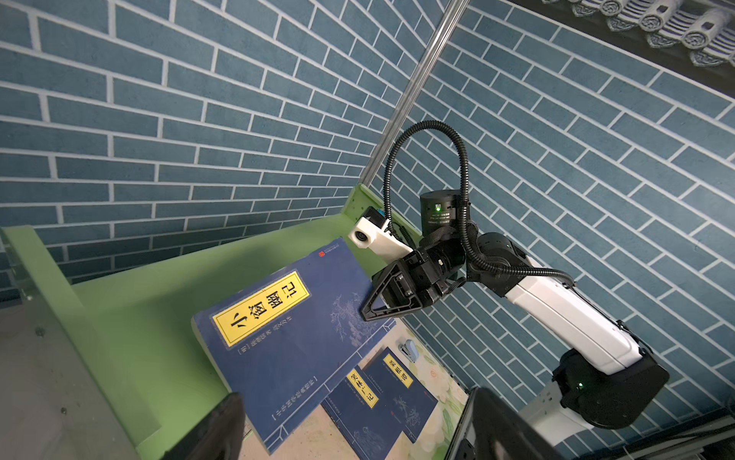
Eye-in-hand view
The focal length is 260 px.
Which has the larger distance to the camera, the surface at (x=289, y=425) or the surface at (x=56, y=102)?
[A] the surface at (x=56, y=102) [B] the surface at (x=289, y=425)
[A]
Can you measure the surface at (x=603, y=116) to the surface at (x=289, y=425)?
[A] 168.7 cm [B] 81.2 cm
[B]
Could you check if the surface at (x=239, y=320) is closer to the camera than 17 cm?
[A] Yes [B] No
[B]
